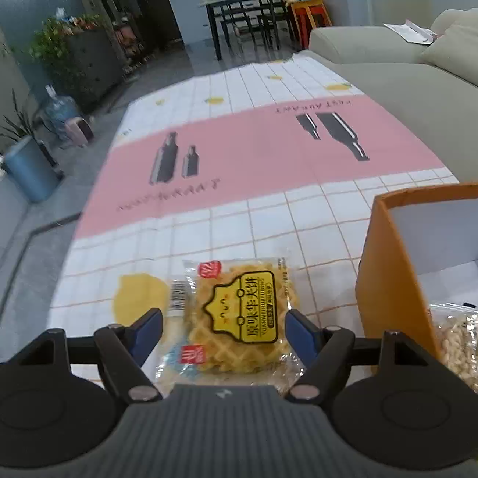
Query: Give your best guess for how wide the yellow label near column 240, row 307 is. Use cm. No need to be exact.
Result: In reality, the yellow label near column 240, row 307 is 5 centimeters wide.
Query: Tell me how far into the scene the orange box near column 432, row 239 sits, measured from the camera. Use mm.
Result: The distance between the lens and the orange box near column 432, row 239 is 164 millimeters.
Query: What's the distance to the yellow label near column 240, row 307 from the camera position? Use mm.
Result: The depth of the yellow label near column 240, row 307 is 191 millimeters.
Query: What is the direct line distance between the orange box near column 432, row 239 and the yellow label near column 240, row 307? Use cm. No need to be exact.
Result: From the orange box near column 432, row 239 to the yellow label near column 240, row 307 it is 15 centimeters.
